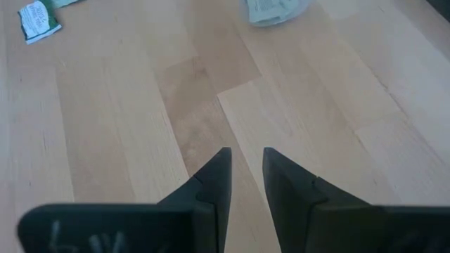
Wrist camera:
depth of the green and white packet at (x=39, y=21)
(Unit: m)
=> The green and white packet at (x=39, y=21) sits about 0.248 m away.
